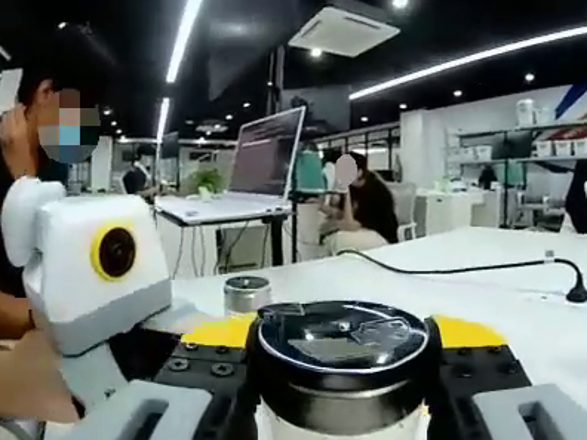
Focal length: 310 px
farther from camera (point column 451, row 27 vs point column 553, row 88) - point column 553, row 88
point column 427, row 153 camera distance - 5.11 m
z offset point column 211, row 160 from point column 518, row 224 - 2.32 m
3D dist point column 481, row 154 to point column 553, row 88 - 1.85 m
